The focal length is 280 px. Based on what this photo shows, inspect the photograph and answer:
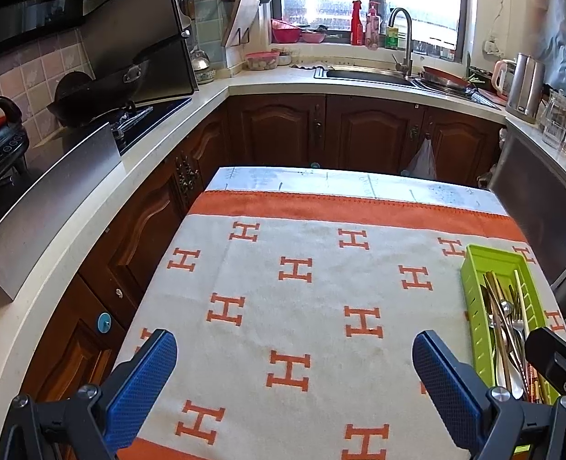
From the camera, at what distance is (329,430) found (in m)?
0.228

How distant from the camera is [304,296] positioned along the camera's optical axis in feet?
1.178

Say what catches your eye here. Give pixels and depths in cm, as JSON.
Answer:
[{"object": "wok", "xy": [96, 94], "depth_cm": 53.1}, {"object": "sink", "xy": [367, 73], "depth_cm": 110.7}]

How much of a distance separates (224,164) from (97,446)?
3.349 ft

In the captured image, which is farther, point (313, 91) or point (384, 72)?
point (384, 72)

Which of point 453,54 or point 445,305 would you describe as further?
point 453,54

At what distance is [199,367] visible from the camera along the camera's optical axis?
0.943ft

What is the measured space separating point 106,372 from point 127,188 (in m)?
0.334

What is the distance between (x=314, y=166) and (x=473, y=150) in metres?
0.675

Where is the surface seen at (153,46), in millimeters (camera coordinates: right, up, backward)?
(-297, 426, -494)

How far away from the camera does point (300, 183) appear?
1.868ft

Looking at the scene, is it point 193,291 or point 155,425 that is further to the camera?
point 193,291

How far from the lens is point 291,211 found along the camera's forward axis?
1.624ft

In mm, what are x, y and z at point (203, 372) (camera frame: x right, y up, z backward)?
(-93, -161, -283)

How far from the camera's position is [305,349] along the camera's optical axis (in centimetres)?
30.2

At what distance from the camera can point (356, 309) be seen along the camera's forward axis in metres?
0.339

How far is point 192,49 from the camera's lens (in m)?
0.951

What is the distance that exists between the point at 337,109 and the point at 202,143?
1.599ft
